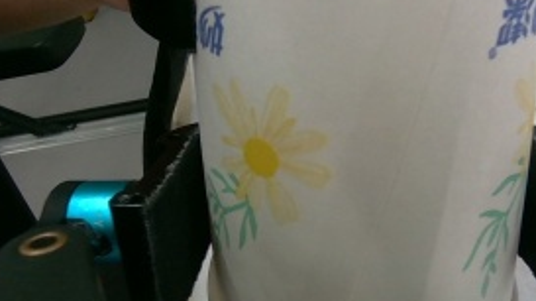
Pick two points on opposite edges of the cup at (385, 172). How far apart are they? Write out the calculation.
True size ≈ 6.3 cm
Endpoints: (205, 172), (527, 172)
Size in pixels = 527 − 205 = 322 px
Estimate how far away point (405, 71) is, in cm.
6.6
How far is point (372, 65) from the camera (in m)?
0.066
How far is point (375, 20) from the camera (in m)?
0.064
